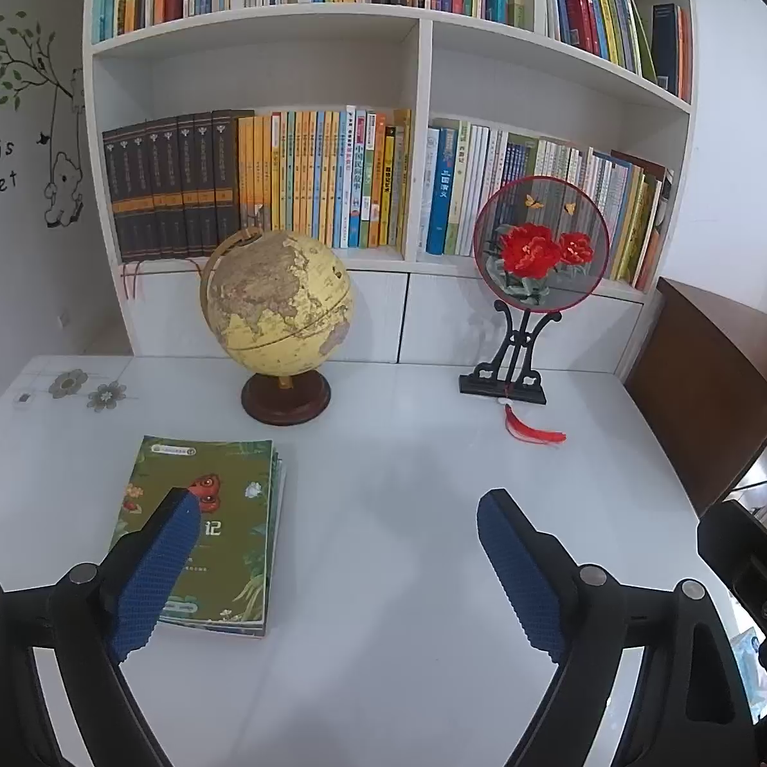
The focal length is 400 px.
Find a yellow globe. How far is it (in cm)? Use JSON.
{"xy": [280, 299], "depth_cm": 42.9}
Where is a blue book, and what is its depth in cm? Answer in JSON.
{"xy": [448, 137], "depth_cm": 49.3}
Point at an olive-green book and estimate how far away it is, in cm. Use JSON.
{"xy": [219, 590], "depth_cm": 31.9}
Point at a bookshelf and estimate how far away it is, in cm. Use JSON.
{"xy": [298, 56], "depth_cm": 53.6}
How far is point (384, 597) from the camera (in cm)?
37.5
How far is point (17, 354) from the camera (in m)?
1.443
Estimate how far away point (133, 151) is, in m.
0.476
